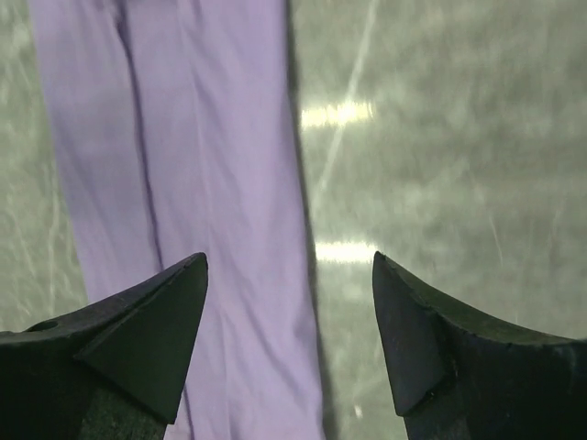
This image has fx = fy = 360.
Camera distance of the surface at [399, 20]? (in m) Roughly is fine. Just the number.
0.22
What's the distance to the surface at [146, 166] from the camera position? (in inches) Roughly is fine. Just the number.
12
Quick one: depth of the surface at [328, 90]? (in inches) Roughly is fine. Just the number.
10
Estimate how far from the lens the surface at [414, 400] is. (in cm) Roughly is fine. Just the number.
9
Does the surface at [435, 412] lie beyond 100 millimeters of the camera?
Nope
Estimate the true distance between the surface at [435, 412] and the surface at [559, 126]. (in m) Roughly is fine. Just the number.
0.19
